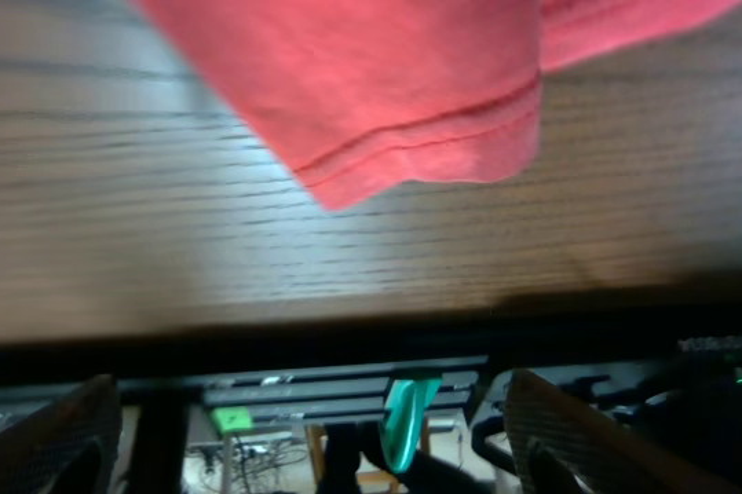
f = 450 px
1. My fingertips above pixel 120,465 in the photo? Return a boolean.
true
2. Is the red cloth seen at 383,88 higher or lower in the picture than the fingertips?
higher
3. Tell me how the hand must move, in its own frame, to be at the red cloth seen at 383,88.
right by 0.8 inches, then up by 2.4 inches, then forward by 2.2 inches
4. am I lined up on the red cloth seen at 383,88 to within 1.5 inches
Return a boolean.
false
